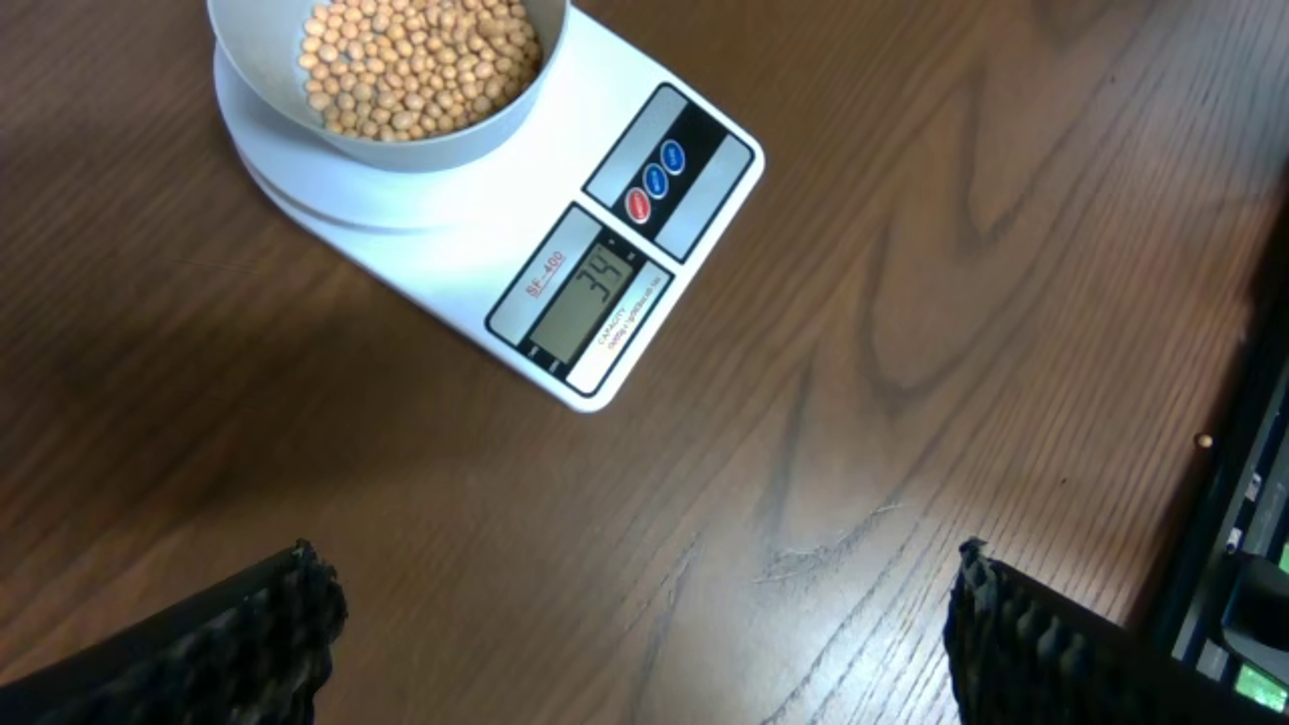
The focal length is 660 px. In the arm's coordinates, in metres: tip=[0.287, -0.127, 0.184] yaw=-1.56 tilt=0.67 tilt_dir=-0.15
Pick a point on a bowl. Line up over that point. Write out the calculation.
Bowl: pixel (454, 150)
Going straight down, the gripper lands at: (590, 533)
Gap right in the picture ≈ -0.054 m
Gap up in the picture ≈ 0.134 m
Picture right, in the arm's axes = (cos(yaw), sin(yaw)) = (cos(-1.56), sin(-1.56)) = (0.011, -1.000)
Picture up, in the arm's axes = (-sin(yaw), cos(yaw)) = (1.000, 0.011)
Move = gap right · picture right + gap up · picture up = -0.054 · (0.011, -1.000) + 0.134 · (1.000, 0.011) = (0.133, 0.055) m
New position = tip + move = (0.287, -0.127) + (0.133, 0.055) = (0.420, -0.072) m
Distance to move = √(0.133² + 0.055²) = 0.144 m
Already lined up (within 0.02 m)? 0.144 ≥ 0.02, so no
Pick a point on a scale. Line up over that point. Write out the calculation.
Scale: pixel (544, 242)
Going straight down, the gripper lands at: (590, 533)
Gap right in the picture ≈ -0.024 m
Gap up in the picture ≈ 0.120 m
Picture right, in the arm's axes = (cos(yaw), sin(yaw)) = (cos(-1.56), sin(-1.56)) = (0.011, -1.000)
Picture up, in the arm's axes = (-sin(yaw), cos(yaw)) = (1.000, 0.011)
Move = gap right · picture right + gap up · picture up = -0.024 · (0.011, -1.000) + 0.120 · (1.000, 0.011) = (0.120, 0.025) m
New position = tip + move = (0.287, -0.127) + (0.120, 0.025) = (0.407, -0.102) m
Distance to move = √(0.120² + 0.025²) = 0.123 m
Already lined up (within 0.02 m)? 0.123 ≥ 0.02, so no
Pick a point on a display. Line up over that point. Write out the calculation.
Display: pixel (593, 288)
Going straight down, the gripper lands at: (590, 533)
Gap right in the picture ≈ -0.002 m
Gap up in the picture ≈ 0.103 m
Picture right, in the arm's axes = (cos(yaw), sin(yaw)) = (cos(-1.56), sin(-1.56)) = (0.011, -1.000)
Picture up, in the arm's axes = (-sin(yaw), cos(yaw)) = (1.000, 0.011)
Move = gap right · picture right + gap up · picture up = -0.002 · (0.011, -1.000) + 0.103 · (1.000, 0.011) = (0.103, 0.003) m
New position = tip + move = (0.287, -0.127) + (0.103, 0.003) = (0.390, -0.124) m
Distance to move = √(0.103² + 0.003²) = 0.103 m
Already lined up (within 0.02 m)? 0.103 ≥ 0.02, so no
